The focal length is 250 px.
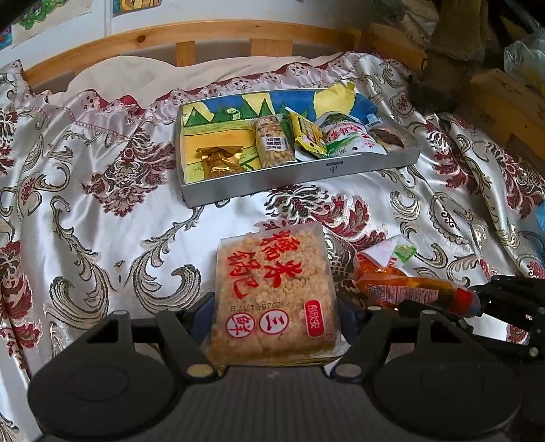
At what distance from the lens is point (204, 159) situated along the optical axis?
33.5 cm

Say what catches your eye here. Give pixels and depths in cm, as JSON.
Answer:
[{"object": "gold-wrapped sweet", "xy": [221, 160], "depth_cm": 31.6}, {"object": "yellow packet", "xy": [307, 136], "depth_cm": 30.0}, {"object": "wooden headboard", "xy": [191, 37], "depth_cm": 43.5}, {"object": "grain bar", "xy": [274, 143], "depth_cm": 31.0}, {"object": "patterned satin bedspread", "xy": [102, 204], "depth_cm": 26.2}, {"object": "square rice-cracker pack", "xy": [273, 289], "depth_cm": 14.3}]

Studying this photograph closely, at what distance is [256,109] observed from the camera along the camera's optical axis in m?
0.43

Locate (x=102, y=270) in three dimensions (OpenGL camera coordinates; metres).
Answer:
(-0.167, -0.033, -0.202)

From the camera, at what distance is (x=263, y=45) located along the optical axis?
1.692 ft

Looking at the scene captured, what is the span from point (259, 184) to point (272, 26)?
0.52m

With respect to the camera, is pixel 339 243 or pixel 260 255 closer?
pixel 260 255

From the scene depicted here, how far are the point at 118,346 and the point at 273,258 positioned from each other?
110mm

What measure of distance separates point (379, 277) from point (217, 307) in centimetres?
12.0

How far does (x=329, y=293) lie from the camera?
137 millimetres

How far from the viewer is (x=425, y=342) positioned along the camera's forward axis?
0.07 metres

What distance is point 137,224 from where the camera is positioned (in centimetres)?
25.2

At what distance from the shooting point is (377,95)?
1.444 ft

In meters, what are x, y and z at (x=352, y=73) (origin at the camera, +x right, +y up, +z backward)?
(0.187, 0.394, -0.498)

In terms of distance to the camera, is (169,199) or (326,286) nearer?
(326,286)

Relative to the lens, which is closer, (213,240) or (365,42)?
(213,240)

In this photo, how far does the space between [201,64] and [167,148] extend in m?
0.28

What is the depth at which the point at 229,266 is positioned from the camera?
6.23 inches
